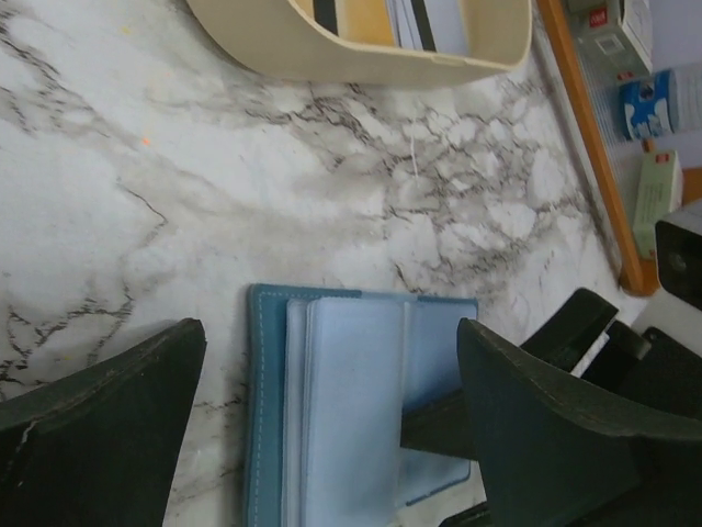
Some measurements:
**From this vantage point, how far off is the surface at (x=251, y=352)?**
168 millimeters

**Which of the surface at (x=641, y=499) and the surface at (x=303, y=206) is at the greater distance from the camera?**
the surface at (x=303, y=206)

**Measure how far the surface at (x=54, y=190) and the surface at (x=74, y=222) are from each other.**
9 millimeters

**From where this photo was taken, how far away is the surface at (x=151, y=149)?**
144 millimeters

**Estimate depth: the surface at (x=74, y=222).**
127 millimeters

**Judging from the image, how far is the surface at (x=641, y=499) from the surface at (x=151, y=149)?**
144 millimeters

